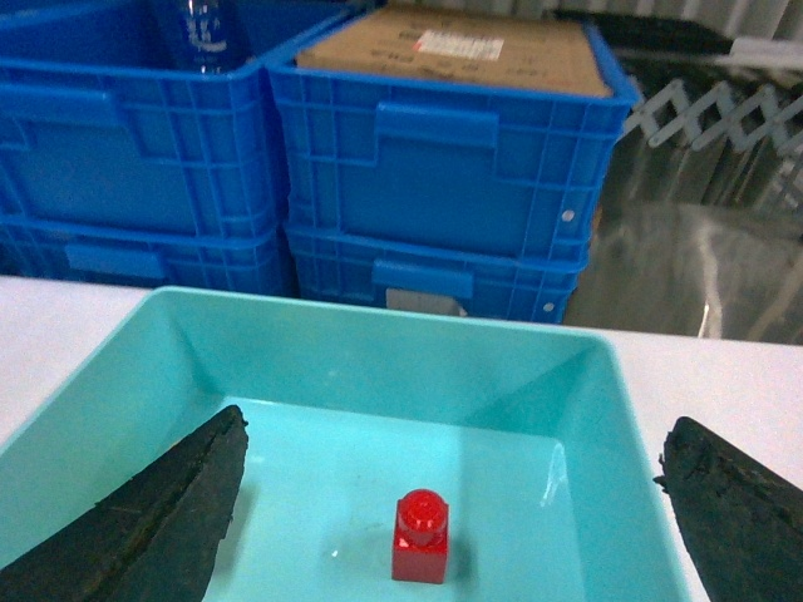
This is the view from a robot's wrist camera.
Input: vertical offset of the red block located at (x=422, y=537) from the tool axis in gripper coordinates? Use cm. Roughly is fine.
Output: down 17 centimetres
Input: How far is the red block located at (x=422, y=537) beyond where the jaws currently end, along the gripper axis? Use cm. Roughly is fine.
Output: ~10 centimetres
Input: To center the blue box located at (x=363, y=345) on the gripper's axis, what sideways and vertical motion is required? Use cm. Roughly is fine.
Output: left 5 centimetres, then down 13 centimetres
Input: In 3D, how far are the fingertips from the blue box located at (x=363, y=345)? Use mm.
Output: ~260 millimetres
